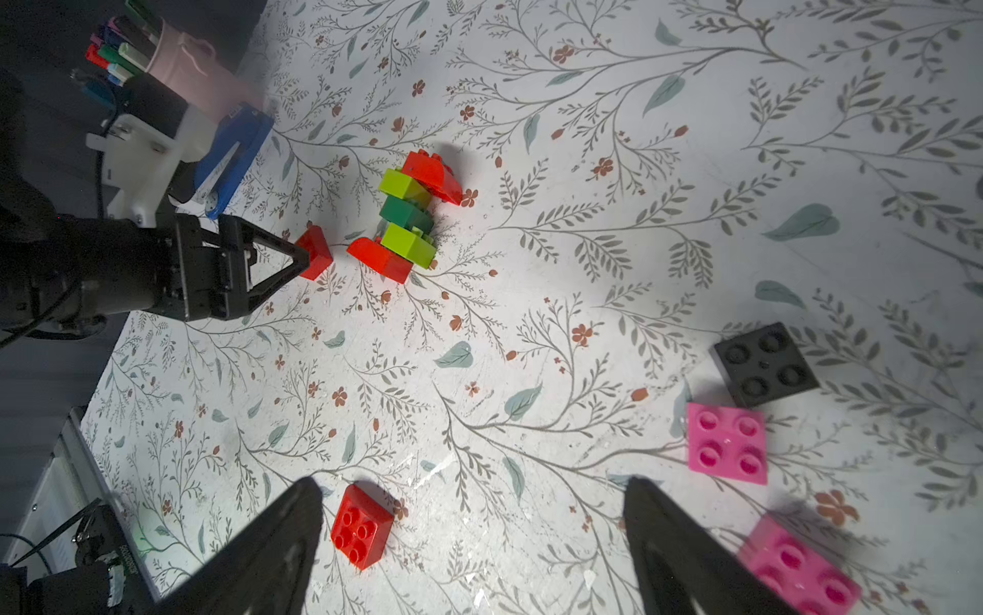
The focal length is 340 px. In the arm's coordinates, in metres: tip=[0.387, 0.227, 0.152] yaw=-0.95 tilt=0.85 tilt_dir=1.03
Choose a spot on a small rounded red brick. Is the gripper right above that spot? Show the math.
Small rounded red brick: at (315, 259)
Going straight down, the gripper lands at: (571, 451)
Offset right in the image ≈ -0.234 m
Offset up in the image ≈ 0.158 m
Image right, in the arm's axes = (cos(yaw), sin(yaw)) = (cos(-0.95), sin(-0.95)) = (0.582, -0.813)
Image up, in the arm's axes = (-sin(yaw), cos(yaw)) = (0.813, 0.582)
Move = offset right × image right + offset up × image up = -0.234 × (0.582, -0.813) + 0.158 × (0.813, 0.582) = (-0.008, 0.282) m
New position = tip + move = (0.387, 0.227) + (-0.008, 0.282) = (0.379, 0.509) m
Distance to move = √((-0.008)² + 0.282²) = 0.282 m
Lined up (within 0.02 m)? 0.282 ≥ 0.02, so no
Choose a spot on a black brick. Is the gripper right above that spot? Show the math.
Black brick: at (764, 365)
Going straight down, the gripper lands at: (571, 451)
Offset right in the image ≈ 0.102 m
Offset up in the image ≈ 0.044 m
Image right, in the arm's axes = (cos(yaw), sin(yaw)) = (cos(-0.95), sin(-0.95)) = (0.582, -0.813)
Image up, in the arm's axes = (-sin(yaw), cos(yaw)) = (0.813, 0.582)
Move = offset right × image right + offset up × image up = 0.102 × (0.582, -0.813) + 0.044 × (0.813, 0.582) = (0.095, -0.057) m
New position = tip + move = (0.387, 0.227) + (0.095, -0.057) = (0.482, 0.170) m
Distance to move = √(0.095² + (-0.057)²) = 0.111 m
Lined up (within 0.02 m)? 0.111 ≥ 0.02, so no
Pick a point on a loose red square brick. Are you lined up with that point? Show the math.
Loose red square brick: at (361, 527)
Going straight down, the gripper lands at: (571, 451)
Offset right in the image ≈ -0.147 m
Offset up in the image ≈ -0.051 m
Image right, in the arm's axes = (cos(yaw), sin(yaw)) = (cos(-0.95), sin(-0.95)) = (0.582, -0.813)
Image up, in the arm's axes = (-sin(yaw), cos(yaw)) = (0.813, 0.582)
Move = offset right × image right + offset up × image up = -0.147 × (0.582, -0.813) + (-0.051) × (0.813, 0.582) = (-0.127, 0.090) m
New position = tip + move = (0.387, 0.227) + (-0.127, 0.090) = (0.260, 0.317) m
Distance to move = √((-0.127)² + 0.090²) = 0.156 m
Lined up (within 0.02 m)? 0.156 ≥ 0.02, so no
